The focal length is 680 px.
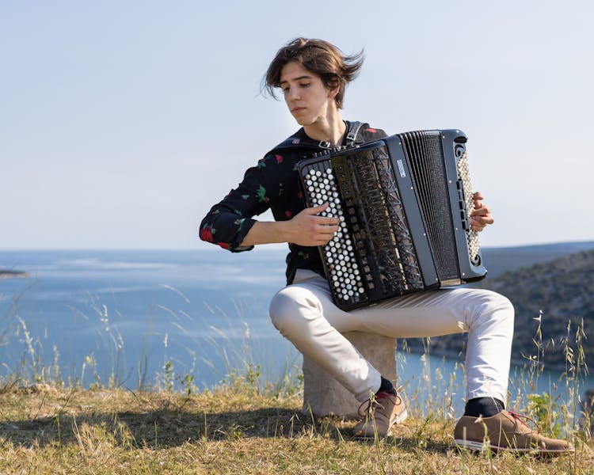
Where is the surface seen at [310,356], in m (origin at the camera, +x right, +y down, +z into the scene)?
(0.06, 0.59, 3.35)

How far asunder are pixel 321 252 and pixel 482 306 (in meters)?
0.85

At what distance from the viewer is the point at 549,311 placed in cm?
4519

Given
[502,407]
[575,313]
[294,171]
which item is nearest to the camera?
[502,407]

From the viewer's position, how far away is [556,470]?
2756 millimetres

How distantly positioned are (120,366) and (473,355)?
2.91 metres

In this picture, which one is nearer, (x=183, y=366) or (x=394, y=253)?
(x=394, y=253)

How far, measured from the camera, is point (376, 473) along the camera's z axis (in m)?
2.74

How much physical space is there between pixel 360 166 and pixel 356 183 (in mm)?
86

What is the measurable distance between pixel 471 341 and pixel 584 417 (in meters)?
0.73

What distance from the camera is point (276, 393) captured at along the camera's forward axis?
461 cm

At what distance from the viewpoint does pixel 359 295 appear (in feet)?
11.2

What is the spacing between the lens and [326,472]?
9.11ft

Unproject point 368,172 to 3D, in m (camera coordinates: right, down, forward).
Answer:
(0.35, -0.32, 3.36)

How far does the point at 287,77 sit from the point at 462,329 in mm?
1664

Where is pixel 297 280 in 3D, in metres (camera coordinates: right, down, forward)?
(0.00, 0.23, 3.70)

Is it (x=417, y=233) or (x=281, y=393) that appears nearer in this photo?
(x=417, y=233)

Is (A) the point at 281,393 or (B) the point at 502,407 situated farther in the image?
(A) the point at 281,393

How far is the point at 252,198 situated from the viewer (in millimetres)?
3664

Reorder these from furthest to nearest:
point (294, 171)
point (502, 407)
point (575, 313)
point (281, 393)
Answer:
1. point (575, 313)
2. point (281, 393)
3. point (294, 171)
4. point (502, 407)

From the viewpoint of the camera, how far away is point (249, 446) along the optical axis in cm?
322

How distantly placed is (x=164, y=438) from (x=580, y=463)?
1954 mm

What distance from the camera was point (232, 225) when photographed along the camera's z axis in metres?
3.46
